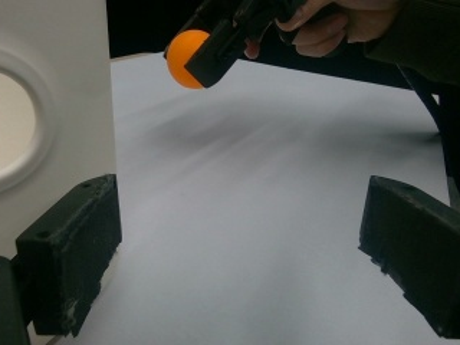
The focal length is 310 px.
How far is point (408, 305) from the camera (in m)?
0.162
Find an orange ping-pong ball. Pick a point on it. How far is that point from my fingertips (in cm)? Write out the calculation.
Where the fingertips would meet: at (240, 193), depth: about 11.4 cm
Orange ping-pong ball: at (187, 42), depth: about 21.5 cm
Ahead = object depth - fingertip depth = 21.5 - 11.4 = 10.1 cm
Right of the fingertips: about -2.8 cm
Down from the fingertips: about -9.8 cm
Straight-line distance = sqrt(ahead^2 + right^2 + down^2) = sqrt(10.1^2 + (-2.8)^2 + (-9.8)^2) = 14.3 cm
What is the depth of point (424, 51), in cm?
26.1
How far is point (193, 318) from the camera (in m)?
0.147
